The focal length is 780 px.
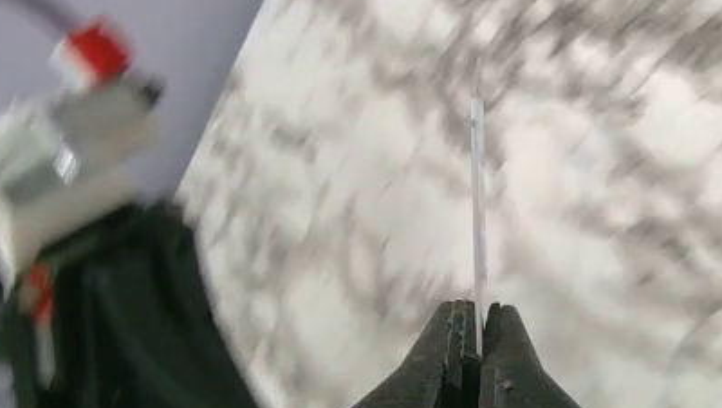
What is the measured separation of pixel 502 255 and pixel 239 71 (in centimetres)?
37.7

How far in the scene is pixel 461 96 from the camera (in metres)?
0.473

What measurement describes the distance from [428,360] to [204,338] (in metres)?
0.223

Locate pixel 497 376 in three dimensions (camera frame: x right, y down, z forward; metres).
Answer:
(0.018, 0.023, 0.101)

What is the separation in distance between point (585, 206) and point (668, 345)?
85mm

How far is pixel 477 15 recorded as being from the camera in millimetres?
479

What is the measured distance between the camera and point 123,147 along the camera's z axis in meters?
0.277

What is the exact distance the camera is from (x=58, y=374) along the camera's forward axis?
0.999 ft

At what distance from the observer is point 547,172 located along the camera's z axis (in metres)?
0.403

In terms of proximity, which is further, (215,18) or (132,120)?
(215,18)

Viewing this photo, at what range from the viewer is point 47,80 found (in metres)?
0.715

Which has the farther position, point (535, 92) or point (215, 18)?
point (215, 18)

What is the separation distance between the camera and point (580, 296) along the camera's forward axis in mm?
367

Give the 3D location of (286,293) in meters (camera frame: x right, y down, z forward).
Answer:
(-0.050, 0.063, 0.571)

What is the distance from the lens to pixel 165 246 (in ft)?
1.024

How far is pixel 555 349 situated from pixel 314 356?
19.8 cm

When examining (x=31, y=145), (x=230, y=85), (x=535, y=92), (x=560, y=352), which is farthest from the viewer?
(x=230, y=85)
